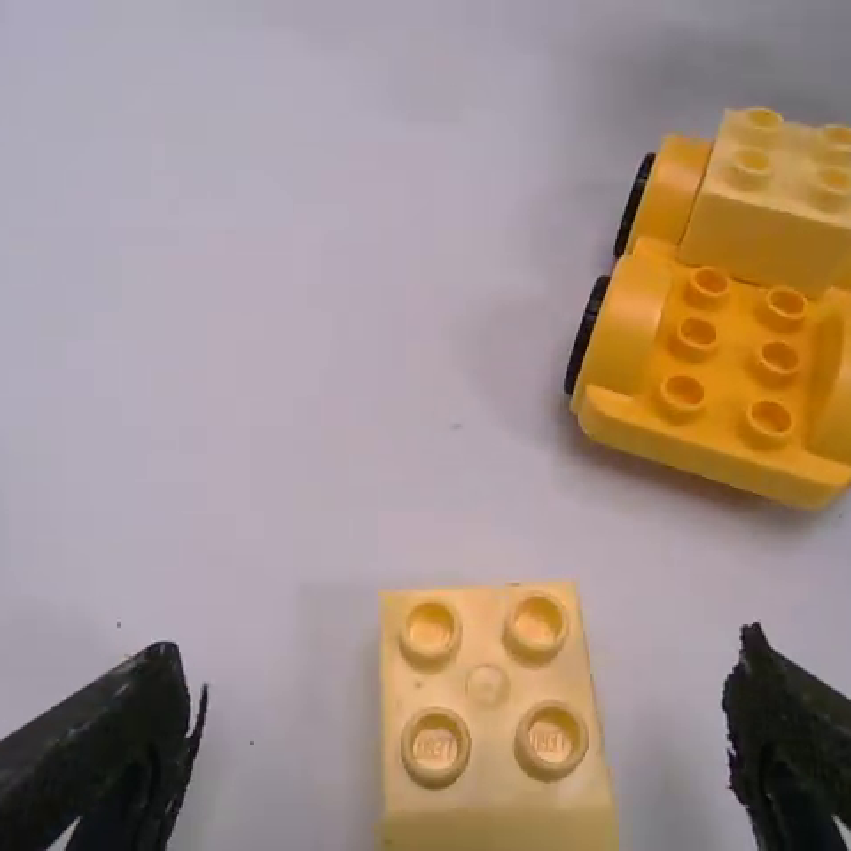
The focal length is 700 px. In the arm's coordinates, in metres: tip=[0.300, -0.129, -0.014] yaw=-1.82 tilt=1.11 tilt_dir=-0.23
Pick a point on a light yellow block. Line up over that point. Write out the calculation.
Light yellow block: pixel (495, 766)
Going straight down, the gripper lands at: (454, 695)
Offset right in the picture ≈ 0.006 m
Offset up in the picture ≈ -0.010 m
Picture right, in the arm's axes = (cos(yaw), sin(yaw)) = (cos(-1.82), sin(-1.82)) = (-0.247, -0.969)
Picture up, in the arm's axes = (-sin(yaw), cos(yaw)) = (0.969, -0.247)
Move = offset right × picture right + offset up × picture up = 0.006 × (-0.247, -0.969) + (-0.010) × (0.969, -0.247) = (-0.011, -0.003) m
New position = tip + move = (0.300, -0.129) + (-0.011, -0.003) = (0.289, -0.132) m
Distance to move = √((-0.011)² + (-0.003)²) = 0.011 m
Lined up to begin with (within 0.02 m)? 0.011 < 0.02, so yes
